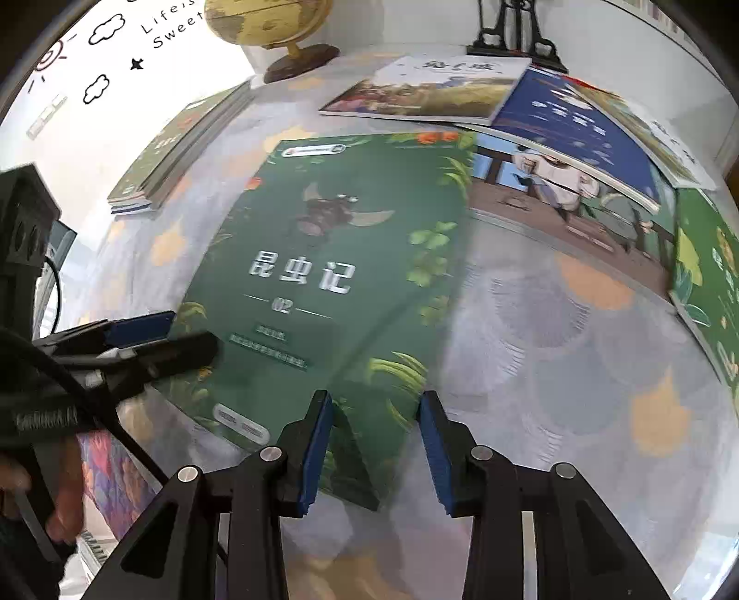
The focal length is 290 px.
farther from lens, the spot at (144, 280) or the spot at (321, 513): the spot at (144, 280)
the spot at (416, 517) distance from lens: 4 inches
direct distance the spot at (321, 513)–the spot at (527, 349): 5 inches
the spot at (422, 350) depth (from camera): 5 inches
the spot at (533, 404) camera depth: 4 inches
